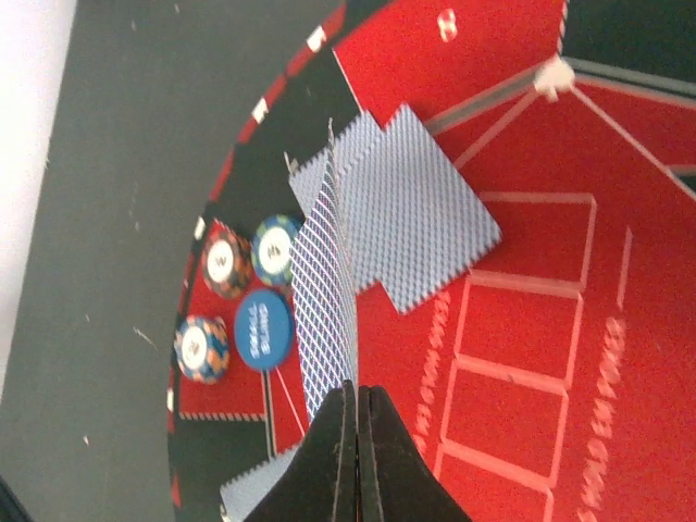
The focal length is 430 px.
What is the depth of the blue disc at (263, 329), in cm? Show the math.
Actual size: about 4.8 cm
Edges: (263, 289), (263, 370)
Size in the image = 370 - 289 = 81 px
Depth = focal length * actual size / size in the image = 430 * 4.8 / 81 = 25.5 cm
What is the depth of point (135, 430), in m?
0.337
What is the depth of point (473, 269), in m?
0.186
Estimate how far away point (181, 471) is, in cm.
29.2
